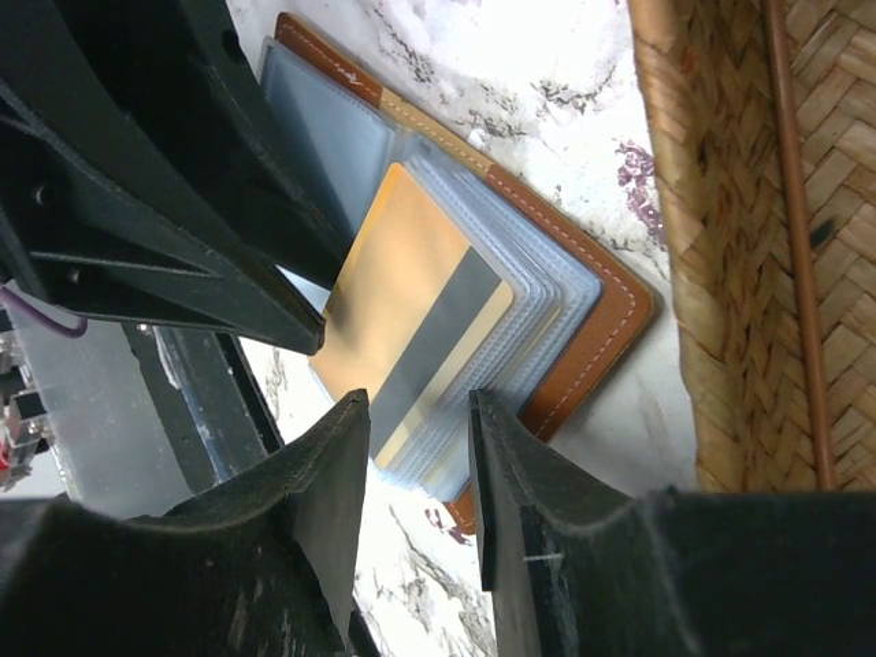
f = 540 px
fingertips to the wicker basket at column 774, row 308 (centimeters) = 8.7
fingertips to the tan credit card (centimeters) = 2.8
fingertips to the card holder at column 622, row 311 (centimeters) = 5.9
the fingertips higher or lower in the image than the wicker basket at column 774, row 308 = lower
